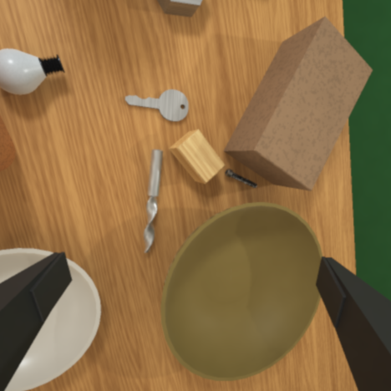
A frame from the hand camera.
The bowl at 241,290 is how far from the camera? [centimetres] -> Approximately 27.6 centimetres
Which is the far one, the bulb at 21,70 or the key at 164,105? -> The key
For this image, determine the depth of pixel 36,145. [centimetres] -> Approximately 20.7 centimetres
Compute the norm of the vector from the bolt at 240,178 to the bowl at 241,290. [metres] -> Approximately 0.113 metres
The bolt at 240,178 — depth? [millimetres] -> Approximately 256 millimetres
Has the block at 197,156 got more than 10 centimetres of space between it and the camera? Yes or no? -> Yes
